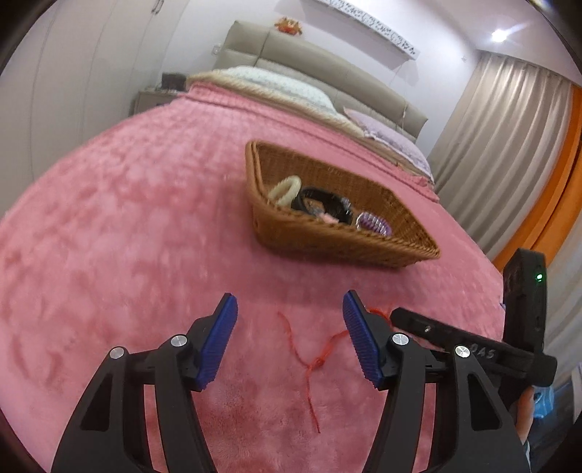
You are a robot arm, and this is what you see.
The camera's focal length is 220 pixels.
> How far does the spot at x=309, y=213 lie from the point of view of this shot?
about 23.3 cm
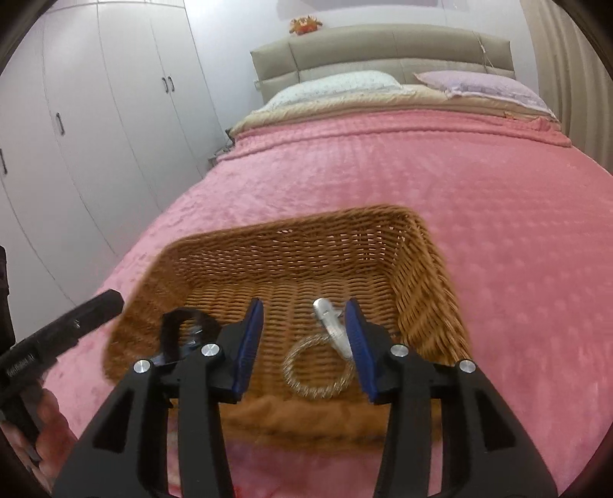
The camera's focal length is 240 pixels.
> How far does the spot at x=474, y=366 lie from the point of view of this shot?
about 6.3 cm
